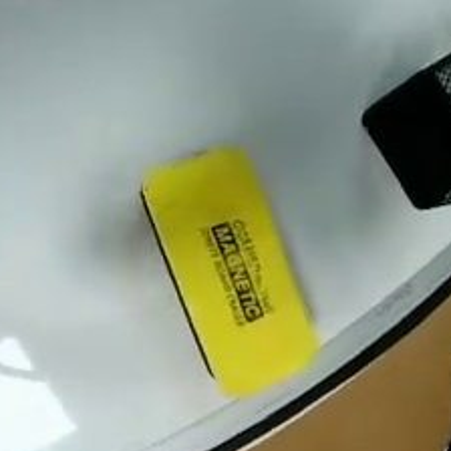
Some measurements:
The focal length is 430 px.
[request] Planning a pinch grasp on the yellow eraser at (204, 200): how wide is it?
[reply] Around 4.8 centimeters
